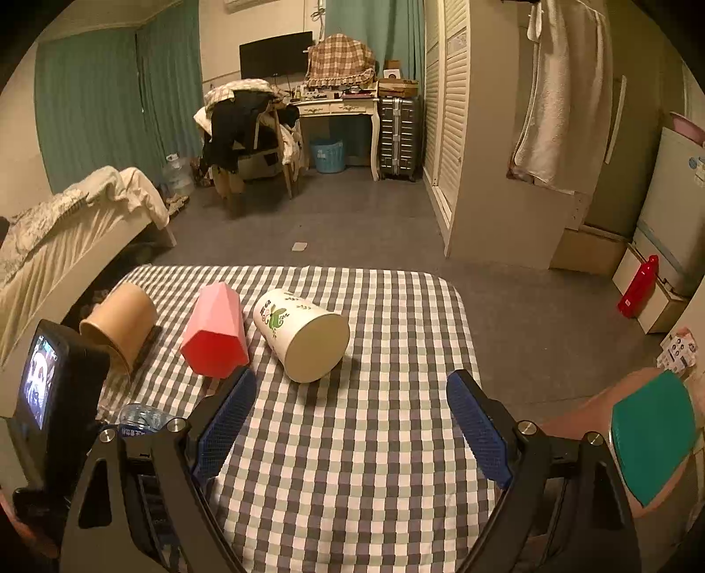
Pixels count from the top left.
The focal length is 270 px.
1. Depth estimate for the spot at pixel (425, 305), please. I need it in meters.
0.318 m
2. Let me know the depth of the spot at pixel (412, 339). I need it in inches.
11.0 in
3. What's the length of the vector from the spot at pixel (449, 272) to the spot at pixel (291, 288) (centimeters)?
98.9 cm
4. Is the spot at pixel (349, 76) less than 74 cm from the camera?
no
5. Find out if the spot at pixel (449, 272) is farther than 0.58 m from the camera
yes
